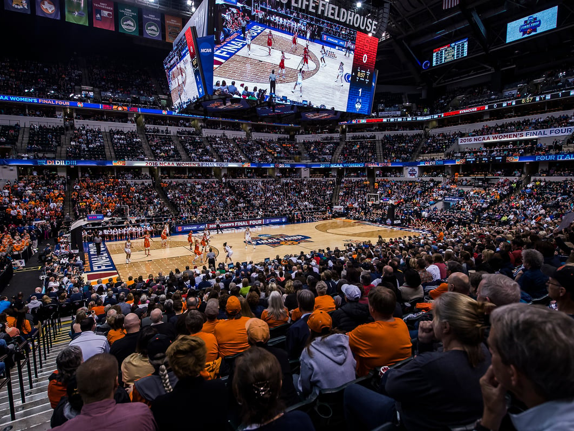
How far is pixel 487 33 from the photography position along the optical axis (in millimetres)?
40350

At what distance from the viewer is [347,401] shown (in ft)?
9.67

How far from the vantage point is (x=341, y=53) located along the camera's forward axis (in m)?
25.0

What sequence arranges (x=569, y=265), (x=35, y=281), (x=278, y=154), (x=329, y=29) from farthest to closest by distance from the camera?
1. (x=278, y=154)
2. (x=329, y=29)
3. (x=35, y=281)
4. (x=569, y=265)

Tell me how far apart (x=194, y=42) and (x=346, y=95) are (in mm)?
12161

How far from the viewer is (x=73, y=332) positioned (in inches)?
238

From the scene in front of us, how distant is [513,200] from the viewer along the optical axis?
33.0 m

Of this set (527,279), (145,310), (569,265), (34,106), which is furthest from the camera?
(34,106)

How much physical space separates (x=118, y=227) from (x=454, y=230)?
2785cm

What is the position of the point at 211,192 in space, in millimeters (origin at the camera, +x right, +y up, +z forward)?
(-9569, 2878, 39768)

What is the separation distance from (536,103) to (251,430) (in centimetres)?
5265

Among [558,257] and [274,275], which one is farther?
[274,275]

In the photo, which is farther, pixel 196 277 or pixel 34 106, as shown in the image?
pixel 34 106

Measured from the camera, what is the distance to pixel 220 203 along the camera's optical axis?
38286 mm

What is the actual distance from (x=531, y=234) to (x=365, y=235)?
62.7 feet

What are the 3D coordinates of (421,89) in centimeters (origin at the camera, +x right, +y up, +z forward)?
(2334, 2189, 5618)

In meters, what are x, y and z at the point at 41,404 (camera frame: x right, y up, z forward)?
(-4.14, -3.17, 5.22)

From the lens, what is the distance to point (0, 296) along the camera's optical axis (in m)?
13.7

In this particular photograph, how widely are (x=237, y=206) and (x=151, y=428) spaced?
3750 centimetres

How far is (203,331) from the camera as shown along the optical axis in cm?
460

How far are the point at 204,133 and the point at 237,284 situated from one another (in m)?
41.8

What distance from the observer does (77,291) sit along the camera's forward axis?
11.9 meters

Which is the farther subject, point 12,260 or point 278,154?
point 278,154
